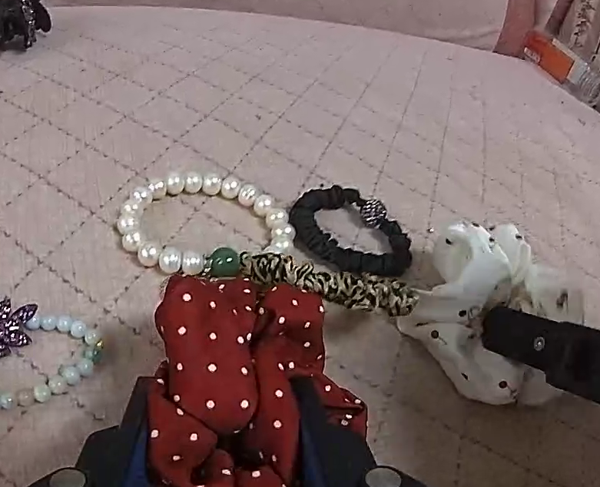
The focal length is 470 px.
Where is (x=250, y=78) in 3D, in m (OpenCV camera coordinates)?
(-0.032, -0.114, 0.312)

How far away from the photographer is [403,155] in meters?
0.296

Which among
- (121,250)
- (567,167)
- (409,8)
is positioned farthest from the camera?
(409,8)

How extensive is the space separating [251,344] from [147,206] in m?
0.113

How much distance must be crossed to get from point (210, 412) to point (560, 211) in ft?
1.057

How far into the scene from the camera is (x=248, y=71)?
31.9 cm

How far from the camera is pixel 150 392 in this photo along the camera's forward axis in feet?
0.299

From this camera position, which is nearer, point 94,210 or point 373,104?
point 94,210

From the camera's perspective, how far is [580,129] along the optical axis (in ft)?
1.585

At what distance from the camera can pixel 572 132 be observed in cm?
45.9

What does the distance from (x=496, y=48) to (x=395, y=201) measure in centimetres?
51.7

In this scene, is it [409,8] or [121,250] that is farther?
[409,8]

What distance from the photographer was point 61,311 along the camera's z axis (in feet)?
0.490

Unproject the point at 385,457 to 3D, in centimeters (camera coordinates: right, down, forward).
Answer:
(3.1, 7.2, 14.9)

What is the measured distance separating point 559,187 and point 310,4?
0.332m

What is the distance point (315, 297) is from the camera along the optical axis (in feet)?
0.425

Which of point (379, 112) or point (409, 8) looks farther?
point (409, 8)

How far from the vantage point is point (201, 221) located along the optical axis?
0.202m

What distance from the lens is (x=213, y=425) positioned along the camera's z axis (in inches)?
3.44

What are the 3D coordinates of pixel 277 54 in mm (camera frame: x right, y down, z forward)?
(-14, -151, 357)

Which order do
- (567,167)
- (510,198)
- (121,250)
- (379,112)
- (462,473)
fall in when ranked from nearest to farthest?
(462,473) → (121,250) → (510,198) → (379,112) → (567,167)

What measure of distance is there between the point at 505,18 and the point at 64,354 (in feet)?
2.320

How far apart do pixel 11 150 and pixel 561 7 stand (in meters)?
0.801
